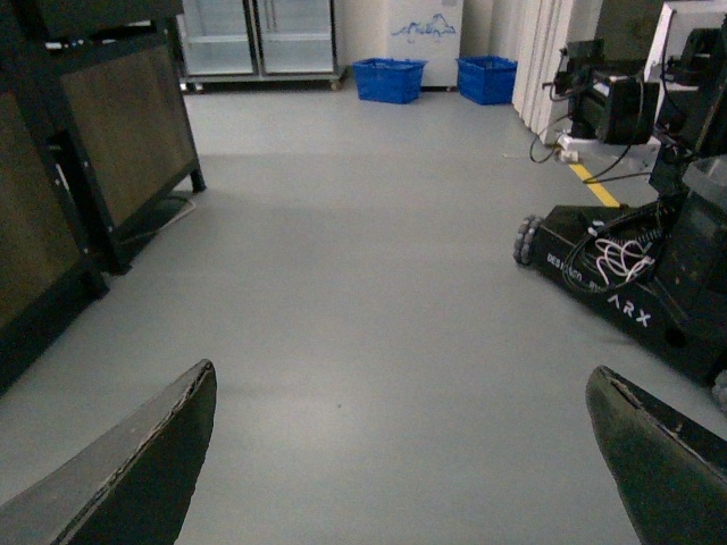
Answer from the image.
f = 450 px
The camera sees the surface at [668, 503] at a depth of 0.077m.
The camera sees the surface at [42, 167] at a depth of 1.067m.
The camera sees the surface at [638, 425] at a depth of 0.082m.
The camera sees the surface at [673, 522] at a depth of 0.076m.
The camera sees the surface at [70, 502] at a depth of 0.061m.
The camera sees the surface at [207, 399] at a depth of 0.094m.
